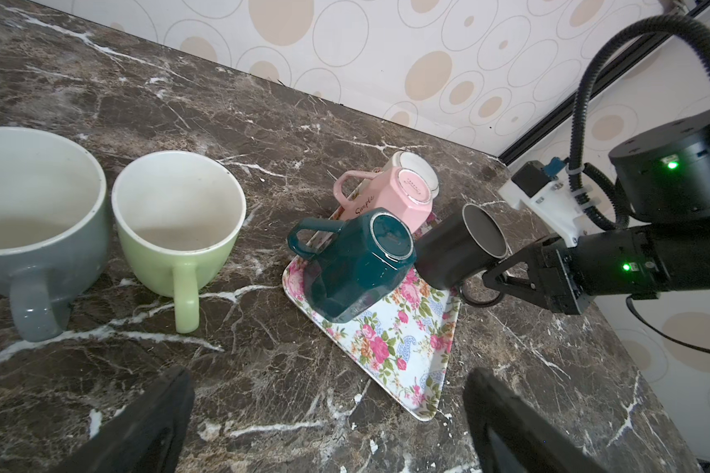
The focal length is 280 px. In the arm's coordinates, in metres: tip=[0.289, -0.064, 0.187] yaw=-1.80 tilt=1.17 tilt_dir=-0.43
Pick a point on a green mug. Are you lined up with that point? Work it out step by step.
Green mug: pixel (178, 200)
Going straight down, the gripper lands at: (229, 426)
Gap right in the picture ≈ -0.082 m
Gap up in the picture ≈ 0.142 m
Picture right, in the arm's axes = (cos(yaw), sin(yaw)) = (cos(-1.80), sin(-1.80)) = (-0.227, -0.974)
Picture up, in the arm's axes = (-sin(yaw), cos(yaw)) = (0.974, -0.227)
Move = gap right × picture right + gap up × picture up = -0.082 × (-0.227, -0.974) + 0.142 × (0.974, -0.227) = (0.157, 0.048) m
Target = tip + move = (0.289, -0.064) + (0.157, 0.048) = (0.446, -0.016) m
Length of the move = √(0.157² + 0.048²) = 0.164 m
Lined up (within 0.02 m)? 0.164 ≥ 0.02, so no
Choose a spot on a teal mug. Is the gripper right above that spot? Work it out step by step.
Teal mug: pixel (363, 264)
Going straight down, the gripper lands at: (229, 426)
Gap right in the picture ≈ 0.072 m
Gap up in the picture ≈ 0.103 m
Picture right, in the arm's axes = (cos(yaw), sin(yaw)) = (cos(-1.80), sin(-1.80)) = (-0.227, -0.974)
Picture up, in the arm's axes = (-sin(yaw), cos(yaw)) = (0.974, -0.227)
Move = gap right × picture right + gap up × picture up = 0.072 × (-0.227, -0.974) + 0.103 × (0.974, -0.227) = (0.084, -0.094) m
Target = tip + move = (0.289, -0.064) + (0.084, -0.094) = (0.373, -0.158) m
Length of the move = √(0.084² + (-0.094)²) = 0.126 m
Lined up (within 0.02 m)? 0.126 ≥ 0.02, so no
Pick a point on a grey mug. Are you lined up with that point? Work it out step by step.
Grey mug: pixel (20, 187)
Going straight down, the gripper lands at: (229, 426)
Gap right in the picture ≈ -0.174 m
Gap up in the picture ≈ 0.118 m
Picture right, in the arm's axes = (cos(yaw), sin(yaw)) = (cos(-1.80), sin(-1.80)) = (-0.227, -0.974)
Picture up, in the arm's axes = (-sin(yaw), cos(yaw)) = (0.974, -0.227)
Move = gap right × picture right + gap up × picture up = -0.174 × (-0.227, -0.974) + 0.118 × (0.974, -0.227) = (0.154, 0.143) m
Target = tip + move = (0.289, -0.064) + (0.154, 0.143) = (0.443, 0.079) m
Length of the move = √(0.154² + 0.143²) = 0.210 m
Lined up (within 0.02 m)? 0.210 ≥ 0.02, so no
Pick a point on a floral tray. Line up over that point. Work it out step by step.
Floral tray: pixel (396, 339)
Going straight down, the gripper lands at: (229, 426)
Gap right in the picture ≈ 0.176 m
Gap up in the picture ≈ 0.084 m
Picture right, in the arm's axes = (cos(yaw), sin(yaw)) = (cos(-1.80), sin(-1.80)) = (-0.227, -0.974)
Picture up, in the arm's axes = (-sin(yaw), cos(yaw)) = (0.974, -0.227)
Move = gap right × picture right + gap up × picture up = 0.176 × (-0.227, -0.974) + 0.084 × (0.974, -0.227) = (0.042, -0.190) m
Target = tip + move = (0.289, -0.064) + (0.042, -0.190) = (0.331, -0.254) m
Length of the move = √(0.042² + (-0.190)²) = 0.195 m
Lined up before moving (within 0.02 m)? 0.195 ≥ 0.02, so no
